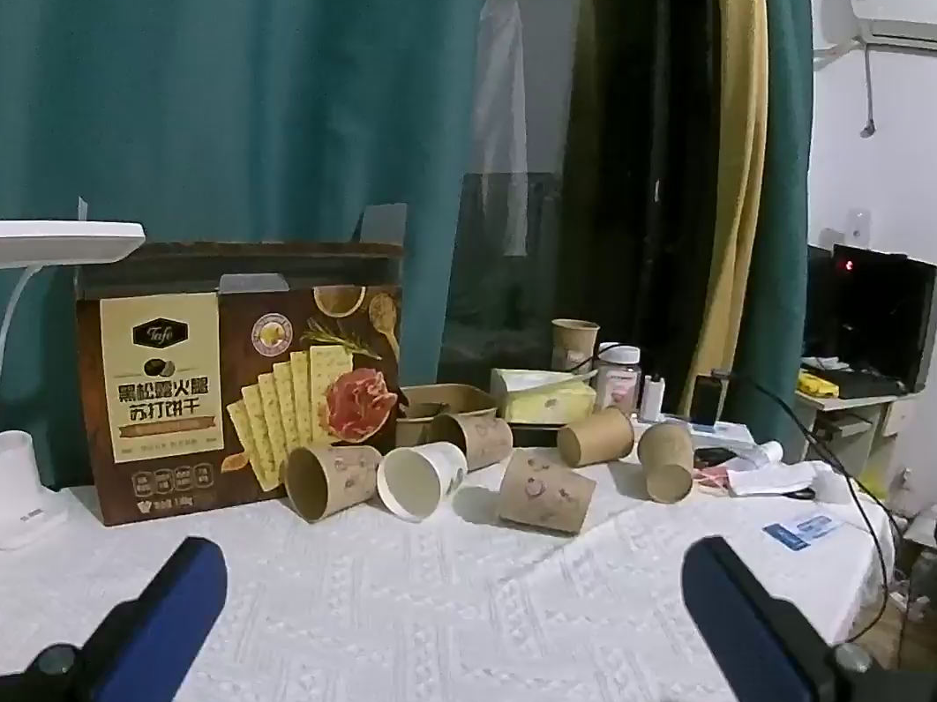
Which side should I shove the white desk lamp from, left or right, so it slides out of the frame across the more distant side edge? left
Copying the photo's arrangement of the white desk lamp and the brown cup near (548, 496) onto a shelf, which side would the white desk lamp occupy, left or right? left
